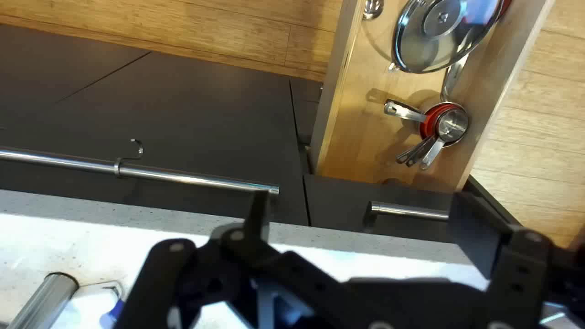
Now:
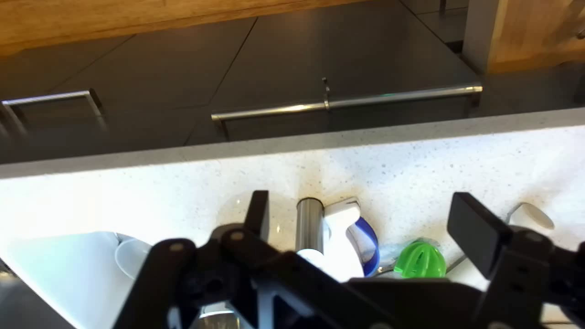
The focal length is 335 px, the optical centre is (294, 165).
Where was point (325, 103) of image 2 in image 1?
[115, 167]
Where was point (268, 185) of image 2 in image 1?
[7, 249]
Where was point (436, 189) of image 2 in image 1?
hidden
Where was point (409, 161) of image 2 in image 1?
hidden
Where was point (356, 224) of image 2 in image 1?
[110, 313]
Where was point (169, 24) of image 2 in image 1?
[52, 29]
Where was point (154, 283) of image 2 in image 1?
on the gripper
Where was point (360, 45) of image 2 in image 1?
[224, 113]
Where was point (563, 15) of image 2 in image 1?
[391, 140]
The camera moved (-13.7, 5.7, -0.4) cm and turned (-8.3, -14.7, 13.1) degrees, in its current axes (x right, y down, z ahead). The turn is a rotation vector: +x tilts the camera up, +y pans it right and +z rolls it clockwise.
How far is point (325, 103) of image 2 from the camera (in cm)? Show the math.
Same point in image 1: (115, 167)
Lens distortion: small
With the camera's turn undone = (115, 167) rotated by (8.3, 14.7, -13.1) degrees = (213, 148)
Disparity in x = 213 - 325 = -112 px
Pixels from centre = 213 - 294 = -81 px
Depth = (focal length * move right - pixels from centre * move ahead) / disparity = (335 * (-13.7) - (-81) * (-0.4)) / (-112) = (-4589.5 - 32.4) / (-112) = -4621.9 / (-112) = 41.3 cm
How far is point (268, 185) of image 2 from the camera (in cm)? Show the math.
Same point in image 1: (7, 249)
Lens distortion: small
With the camera's turn undone = (7, 249) rotated by (8.3, 14.7, -13.1) degrees = (153, 233)
Disparity in x = 153 - 268 = -115 px
Pixels from centre = 153 - 294 = -141 px
Depth = (focal length * move right - pixels from centre * move ahead) / disparity = (335 * (-13.7) - (-141) * (-0.4)) / (-115) = (-4589.5 - 56.4) / (-115) = -4645.9 / (-115) = 40.4 cm
